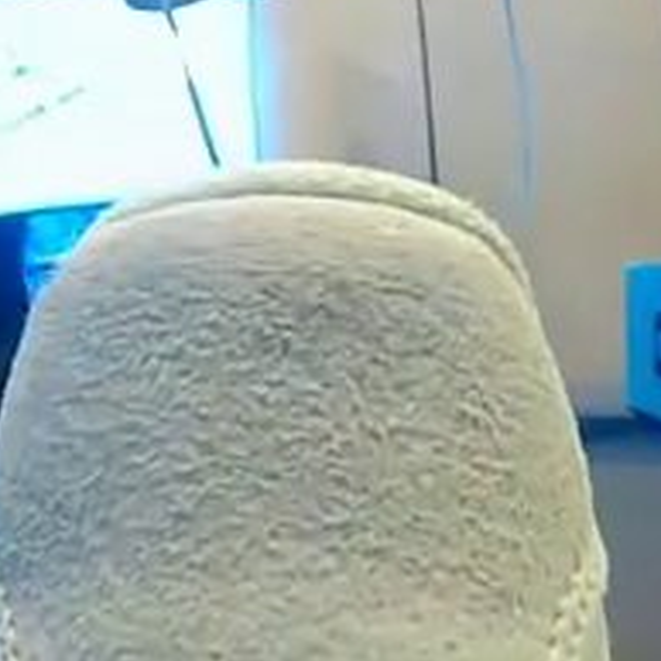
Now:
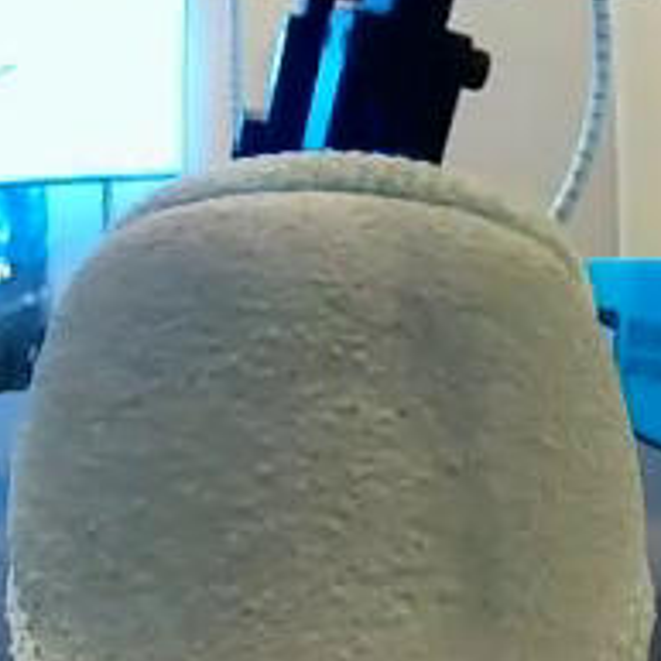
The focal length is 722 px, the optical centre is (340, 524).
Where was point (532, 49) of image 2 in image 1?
[604, 58]
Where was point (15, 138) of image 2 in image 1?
[89, 161]
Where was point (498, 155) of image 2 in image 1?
[571, 164]
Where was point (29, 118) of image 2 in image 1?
[101, 140]
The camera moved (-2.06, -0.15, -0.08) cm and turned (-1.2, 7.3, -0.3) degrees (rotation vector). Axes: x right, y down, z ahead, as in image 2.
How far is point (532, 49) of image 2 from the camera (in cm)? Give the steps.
Same point in image 1: (604, 58)
Lens distortion: too large to triangulate
Depth ≈ 152.7 cm
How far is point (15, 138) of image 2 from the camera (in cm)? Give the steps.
Same point in image 1: (89, 161)
Lens distortion: too large to triangulate
Depth ≈ 146.4 cm
